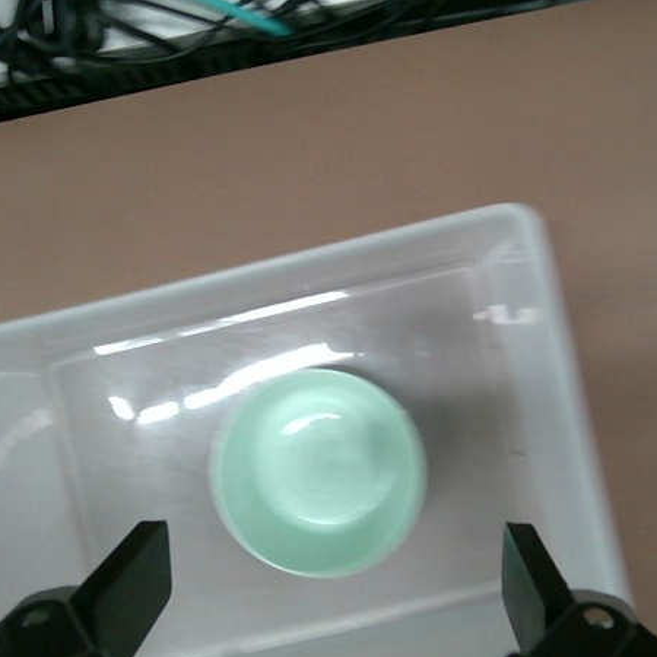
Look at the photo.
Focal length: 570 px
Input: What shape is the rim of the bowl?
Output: Round, like a circle
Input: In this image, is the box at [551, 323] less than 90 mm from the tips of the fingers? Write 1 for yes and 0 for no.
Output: 0
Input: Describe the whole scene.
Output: The camera looks down at a shiny, translucent white bin on a plain brown surface, with a light green bowl inside it. Two black gripper fingers reach in from the bottom corners. Along the top edge there is a tangle of dark cables with a teal strip among them.
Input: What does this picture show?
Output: A pale green bowl sits in a whitish plastic bin on a brown surface, with the dark tips of a gripper at the bottom of the view.
